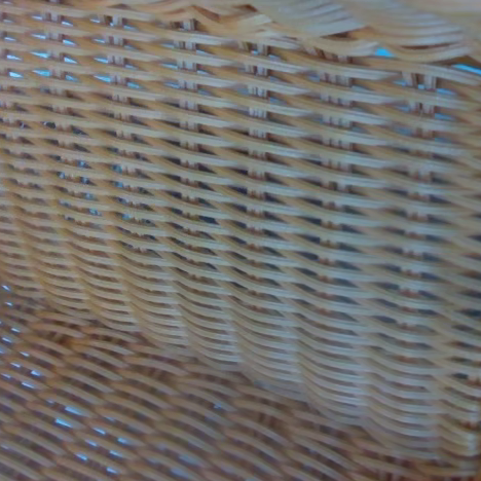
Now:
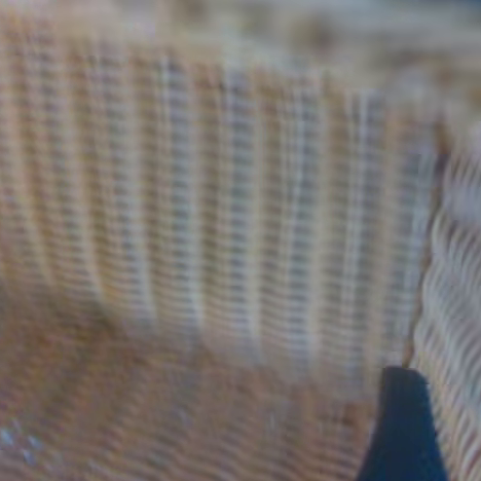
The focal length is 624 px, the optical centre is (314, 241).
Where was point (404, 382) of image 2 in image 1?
on the gripper
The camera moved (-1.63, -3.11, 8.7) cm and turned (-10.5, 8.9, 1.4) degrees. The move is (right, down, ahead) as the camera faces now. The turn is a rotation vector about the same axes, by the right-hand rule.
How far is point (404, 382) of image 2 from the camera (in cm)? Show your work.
Match in image 1: it moves with the camera, so can't triangulate
Depth: about 11.4 cm
